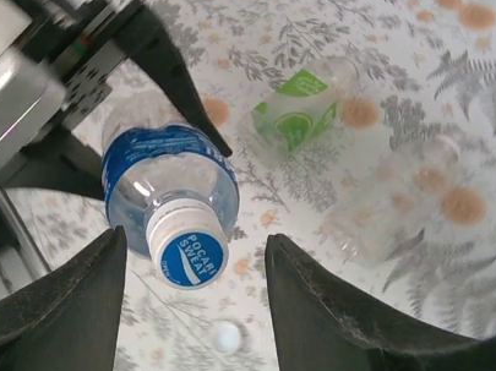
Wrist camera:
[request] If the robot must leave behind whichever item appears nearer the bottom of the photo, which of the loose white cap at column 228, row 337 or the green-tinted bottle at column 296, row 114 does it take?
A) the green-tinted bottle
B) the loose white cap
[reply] A
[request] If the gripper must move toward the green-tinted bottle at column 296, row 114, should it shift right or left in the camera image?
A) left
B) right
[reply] B
